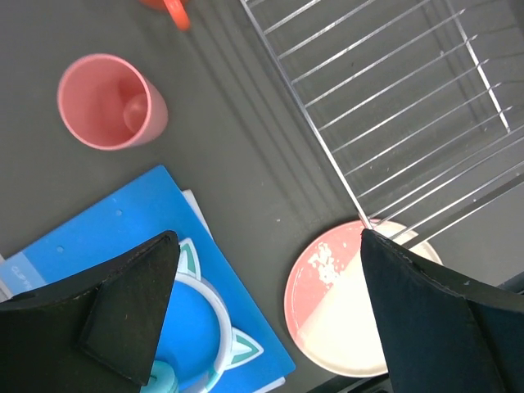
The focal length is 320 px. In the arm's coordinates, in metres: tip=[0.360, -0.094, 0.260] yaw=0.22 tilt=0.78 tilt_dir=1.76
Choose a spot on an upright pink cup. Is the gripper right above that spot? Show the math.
Upright pink cup: at (110, 101)
Where the gripper would land: (264, 195)
Offset right in the picture ≈ -0.163 m
Offset up in the picture ≈ 0.103 m
Picture right, in the arm's axes = (cos(yaw), sin(yaw)) = (cos(0.22), sin(0.22)) = (0.976, 0.218)
Picture up, in the arm's axes = (-sin(yaw), cos(yaw)) = (-0.218, 0.976)
Move = offset right × picture right + offset up × picture up = -0.163 × (0.976, 0.218) + 0.103 × (-0.218, 0.976) = (-0.182, 0.065) m
New position = tip + move = (0.360, -0.094) + (-0.182, 0.065) = (0.178, -0.029) m
Length of the move = √((-0.182)² + 0.065²) = 0.193 m
Lined up (within 0.02 m)? 0.193 ≥ 0.02, so no
